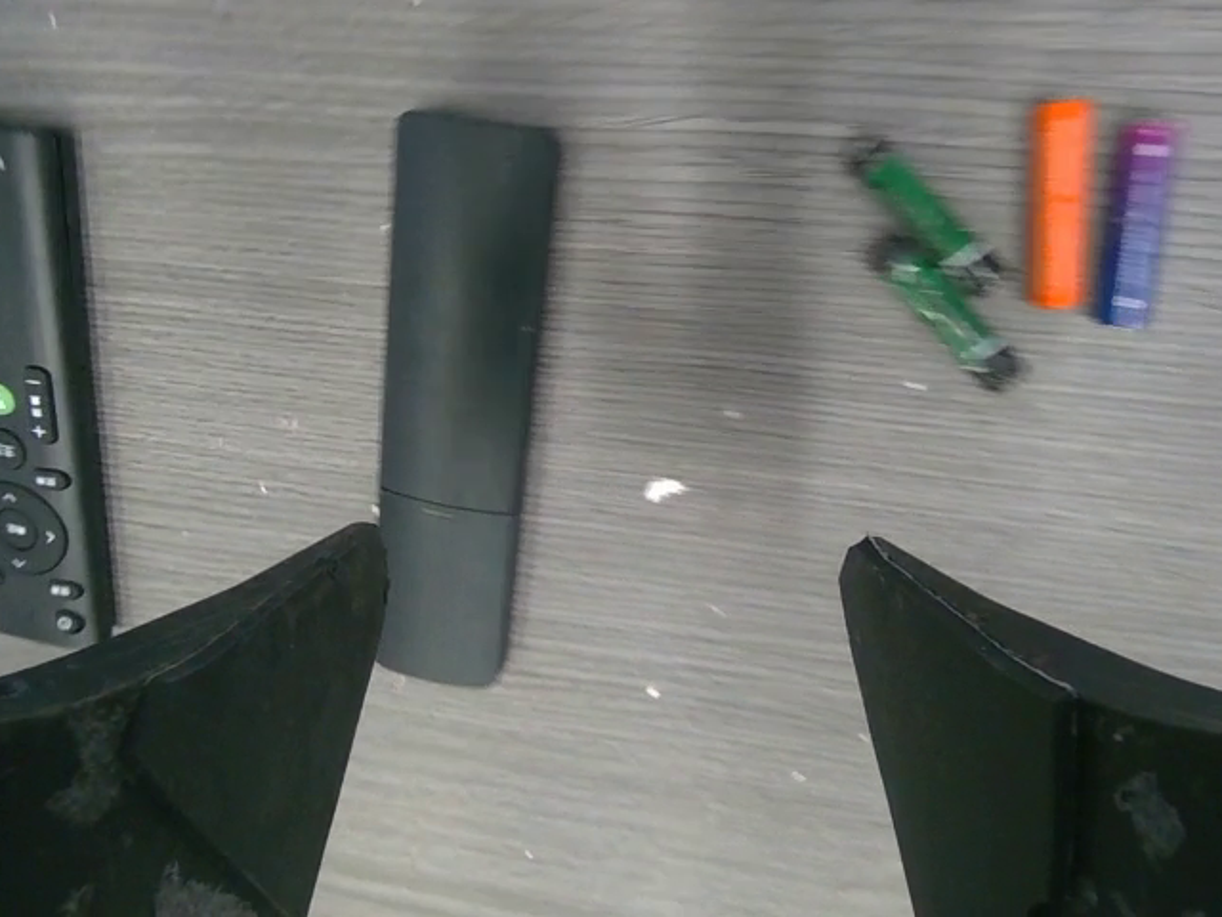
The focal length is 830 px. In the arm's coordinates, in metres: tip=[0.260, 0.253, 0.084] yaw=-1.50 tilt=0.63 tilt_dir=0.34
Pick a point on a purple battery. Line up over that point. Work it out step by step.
Purple battery: pixel (1144, 157)
Where the gripper would land: (669, 453)
Error right in the picture ~ 0.100 m
Error up in the picture ~ 0.071 m
Picture right, in the arm's axes = (cos(yaw), sin(yaw)) = (cos(-1.50), sin(-1.50)) = (0.071, -0.997)
Picture up, in the arm's axes = (-sin(yaw), cos(yaw)) = (0.997, 0.071)
Move = error right * picture right + error up * picture up = 0.100 * (0.071, -0.997) + 0.071 * (0.997, 0.071) = (0.078, -0.095) m
Goal = tip + move = (0.260, 0.253) + (0.078, -0.095) = (0.338, 0.158) m
Distance to move = sqrt(0.078**2 + (-0.095)**2) = 0.123 m
Lined up before the move (within 0.02 m)? 0.123 >= 0.02, so no
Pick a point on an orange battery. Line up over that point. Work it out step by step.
Orange battery: pixel (1060, 205)
Where the gripper would land: (669, 453)
Error right in the picture ~ 0.085 m
Error up in the picture ~ 0.061 m
Picture right, in the arm's axes = (cos(yaw), sin(yaw)) = (cos(-1.50), sin(-1.50)) = (0.071, -0.997)
Picture up, in the arm's axes = (-sin(yaw), cos(yaw)) = (0.997, 0.071)
Move = error right * picture right + error up * picture up = 0.085 * (0.071, -0.997) + 0.061 * (0.997, 0.071) = (0.067, -0.080) m
Goal = tip + move = (0.260, 0.253) + (0.067, -0.080) = (0.327, 0.173) m
Distance to move = sqrt(0.067**2 + (-0.080)**2) = 0.104 m
Lined up before the move (within 0.02 m)? 0.104 >= 0.02, so no
